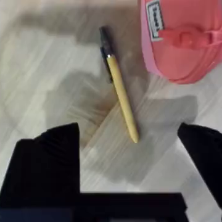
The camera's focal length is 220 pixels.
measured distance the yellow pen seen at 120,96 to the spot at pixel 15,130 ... 14 cm
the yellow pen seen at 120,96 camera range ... 27 cm
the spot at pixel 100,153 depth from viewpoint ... 30 cm
